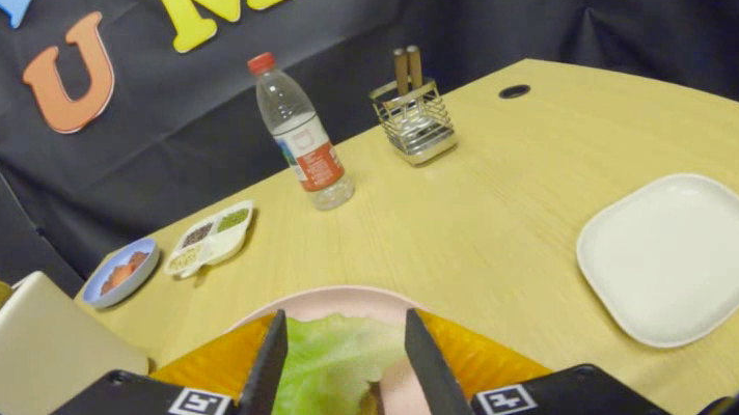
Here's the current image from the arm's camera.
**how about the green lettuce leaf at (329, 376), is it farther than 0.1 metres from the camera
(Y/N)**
Y

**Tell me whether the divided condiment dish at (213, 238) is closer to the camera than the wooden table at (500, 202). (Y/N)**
N

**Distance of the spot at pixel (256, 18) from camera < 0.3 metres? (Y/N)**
N

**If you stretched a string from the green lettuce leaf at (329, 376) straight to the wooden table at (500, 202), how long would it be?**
0.231 metres

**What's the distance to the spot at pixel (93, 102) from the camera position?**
0.584 metres

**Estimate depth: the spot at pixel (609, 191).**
0.241 metres

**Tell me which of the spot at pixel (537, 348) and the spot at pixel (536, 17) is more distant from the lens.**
The spot at pixel (536, 17)

